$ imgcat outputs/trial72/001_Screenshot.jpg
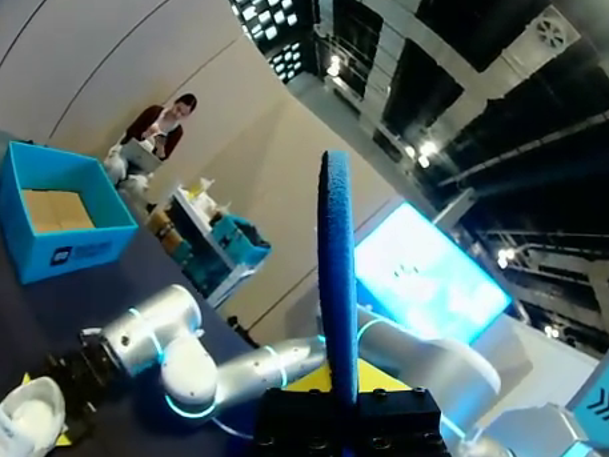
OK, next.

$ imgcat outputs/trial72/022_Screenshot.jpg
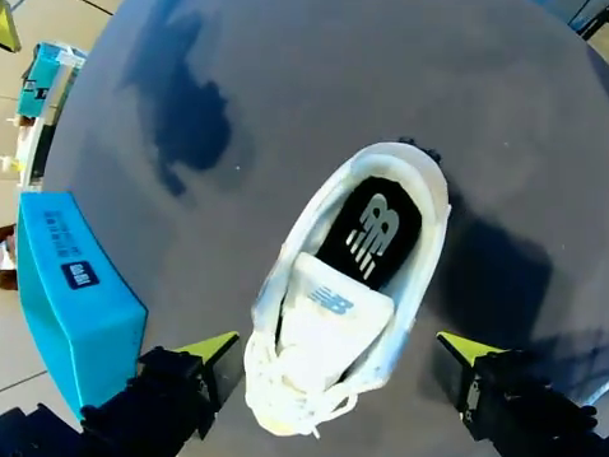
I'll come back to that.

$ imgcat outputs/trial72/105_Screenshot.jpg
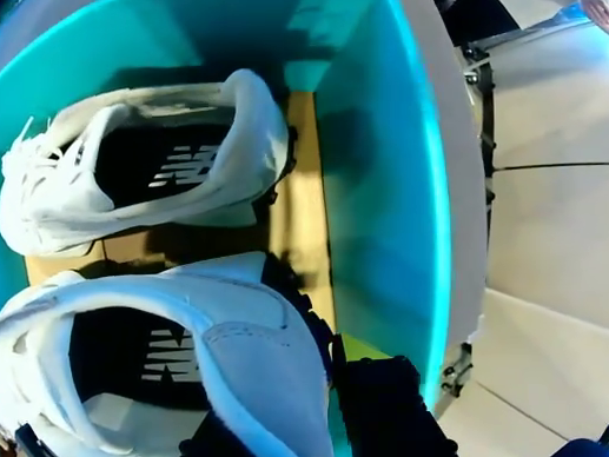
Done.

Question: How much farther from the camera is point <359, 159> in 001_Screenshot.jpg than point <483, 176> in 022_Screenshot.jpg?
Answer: 2.11 meters.

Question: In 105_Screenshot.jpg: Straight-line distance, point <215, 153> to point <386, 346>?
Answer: 0.17 meters.

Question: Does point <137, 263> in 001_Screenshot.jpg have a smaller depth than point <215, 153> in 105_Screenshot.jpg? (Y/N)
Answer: N.

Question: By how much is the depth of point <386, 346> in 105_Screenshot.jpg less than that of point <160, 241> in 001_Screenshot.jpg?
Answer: 1.62 meters.

